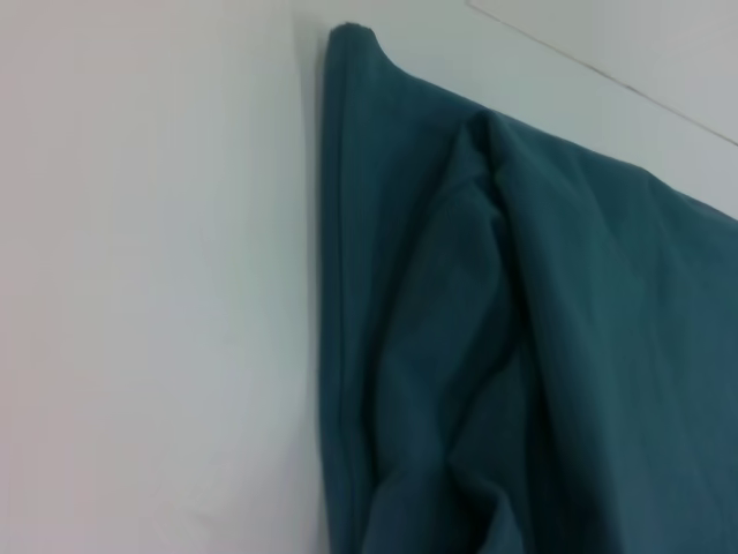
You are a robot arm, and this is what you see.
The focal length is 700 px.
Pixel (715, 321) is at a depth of 312 mm.
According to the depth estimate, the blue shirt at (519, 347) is 221 mm from the camera.
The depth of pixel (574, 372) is 215 mm.
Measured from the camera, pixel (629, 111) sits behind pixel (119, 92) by 166 mm.
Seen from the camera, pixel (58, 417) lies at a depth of 168 mm.
